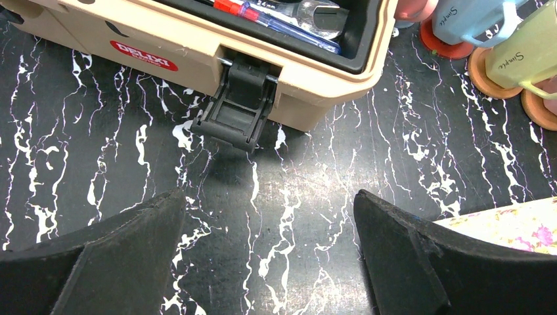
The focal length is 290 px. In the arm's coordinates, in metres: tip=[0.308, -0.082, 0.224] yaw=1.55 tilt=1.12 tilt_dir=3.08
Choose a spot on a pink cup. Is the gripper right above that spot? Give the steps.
Pink cup: pixel (418, 13)
Going straight down, the gripper lands at: (255, 214)
Error right in the image ~ 0.203 m
Error up in the image ~ 0.253 m
Image right, in the arm's axes = (cos(yaw), sin(yaw)) = (cos(1.55), sin(1.55)) = (0.021, 1.000)
Image up, in the arm's axes = (-sin(yaw), cos(yaw)) = (-1.000, 0.021)
Move = error right * image right + error up * image up = 0.203 * (0.021, 1.000) + 0.253 * (-1.000, 0.021) = (-0.249, 0.208) m
Target = tip + move = (0.308, -0.082) + (-0.249, 0.208) = (0.059, 0.126) m
Distance to move = sqrt((-0.249)**2 + 0.208**2) = 0.324 m
Lined up (within 0.02 m)? 0.324 >= 0.02, so no
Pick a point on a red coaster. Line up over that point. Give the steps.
Red coaster: pixel (453, 52)
Going straight down, the gripper lands at: (255, 214)
Error right in the image ~ 0.292 m
Error up in the image ~ 0.241 m
Image right, in the arm's axes = (cos(yaw), sin(yaw)) = (cos(1.55), sin(1.55)) = (0.021, 1.000)
Image up, in the arm's axes = (-sin(yaw), cos(yaw)) = (-1.000, 0.021)
Move = error right * image right + error up * image up = 0.292 * (0.021, 1.000) + 0.241 * (-1.000, 0.021) = (-0.235, 0.297) m
Target = tip + move = (0.308, -0.082) + (-0.235, 0.297) = (0.073, 0.215) m
Distance to move = sqrt((-0.235)**2 + 0.297**2) = 0.379 m
Lined up before the move (within 0.02 m)? 0.379 >= 0.02, so no
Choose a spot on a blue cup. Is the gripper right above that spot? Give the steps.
Blue cup: pixel (465, 18)
Going straight down, the gripper lands at: (255, 214)
Error right in the image ~ 0.263 m
Error up in the image ~ 0.248 m
Image right, in the arm's axes = (cos(yaw), sin(yaw)) = (cos(1.55), sin(1.55)) = (0.021, 1.000)
Image up, in the arm's axes = (-sin(yaw), cos(yaw)) = (-1.000, 0.021)
Move = error right * image right + error up * image up = 0.263 * (0.021, 1.000) + 0.248 * (-1.000, 0.021) = (-0.242, 0.268) m
Target = tip + move = (0.308, -0.082) + (-0.242, 0.268) = (0.066, 0.186) m
Distance to move = sqrt((-0.242)**2 + 0.268**2) = 0.361 m
Lined up (within 0.02 m)? 0.361 >= 0.02, so no
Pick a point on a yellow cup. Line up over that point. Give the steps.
Yellow cup: pixel (521, 60)
Going straight down, the gripper lands at: (255, 214)
Error right in the image ~ 0.329 m
Error up in the image ~ 0.189 m
Image right, in the arm's axes = (cos(yaw), sin(yaw)) = (cos(1.55), sin(1.55)) = (0.021, 1.000)
Image up, in the arm's axes = (-sin(yaw), cos(yaw)) = (-1.000, 0.021)
Move = error right * image right + error up * image up = 0.329 * (0.021, 1.000) + 0.189 * (-1.000, 0.021) = (-0.182, 0.333) m
Target = tip + move = (0.308, -0.082) + (-0.182, 0.333) = (0.126, 0.251) m
Distance to move = sqrt((-0.182)**2 + 0.333**2) = 0.379 m
Lined up before the move (within 0.02 m)? 0.379 >= 0.02, so no
